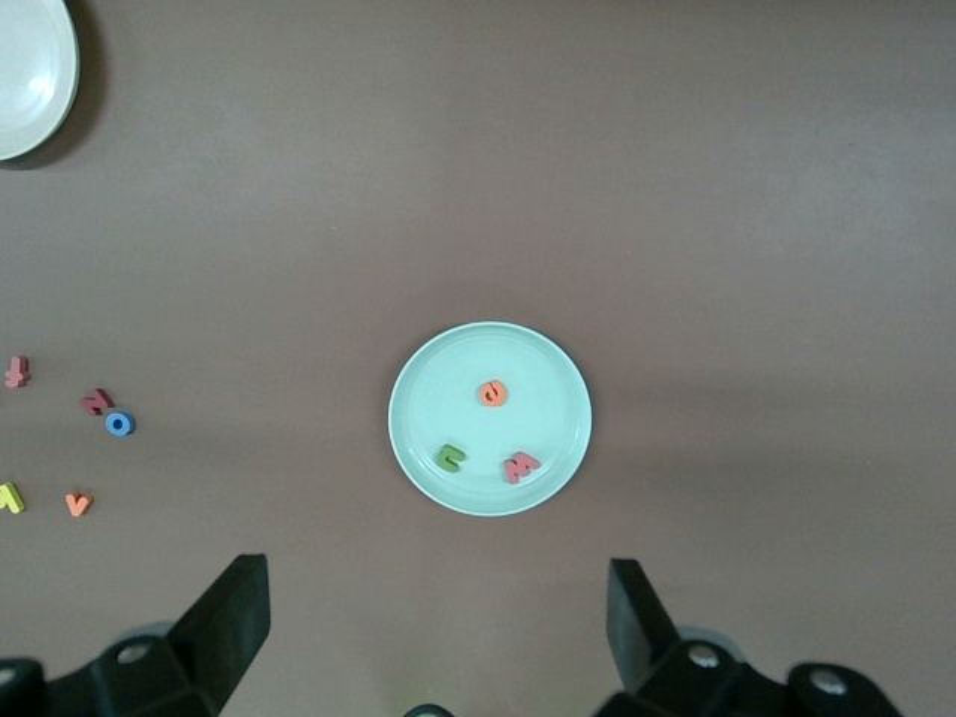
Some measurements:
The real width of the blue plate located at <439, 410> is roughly 8in.
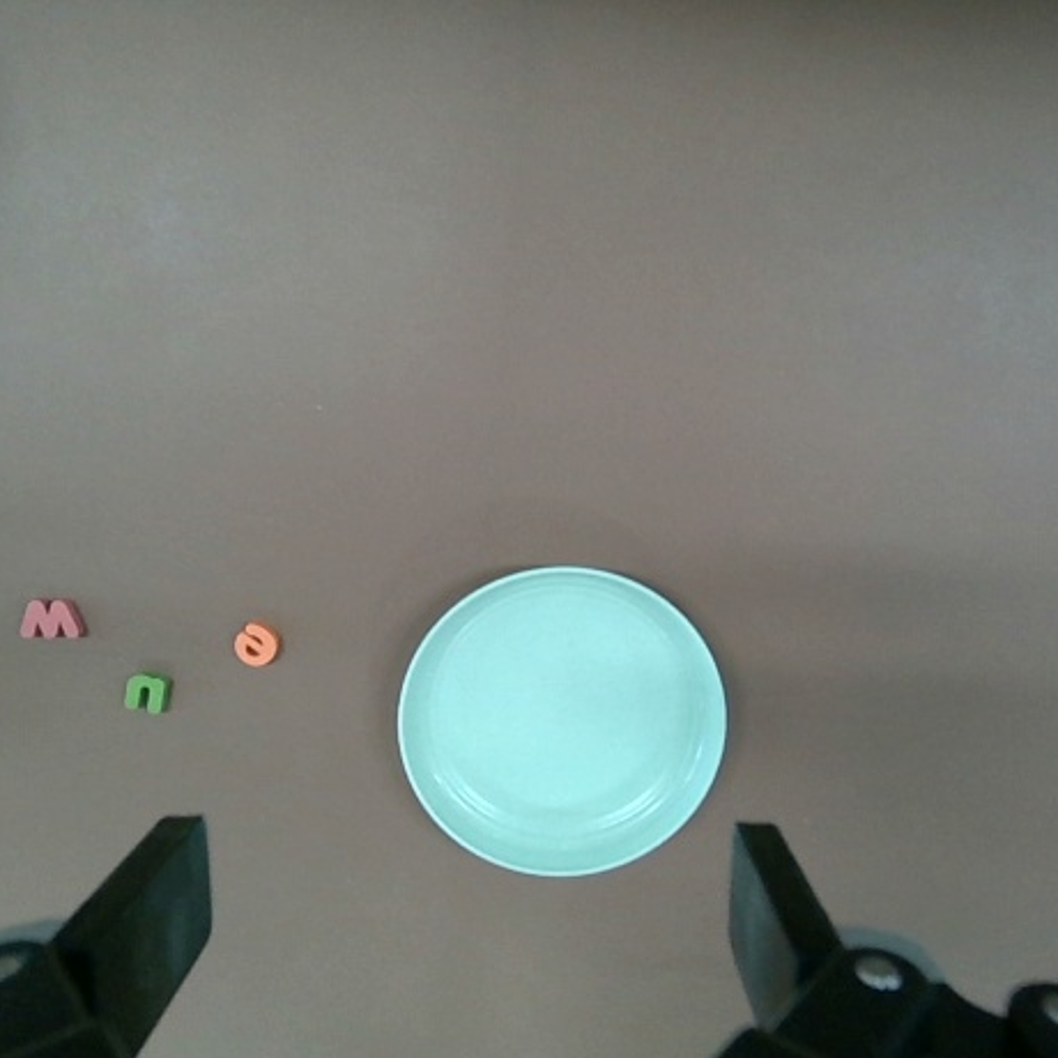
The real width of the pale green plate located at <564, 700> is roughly 8in.
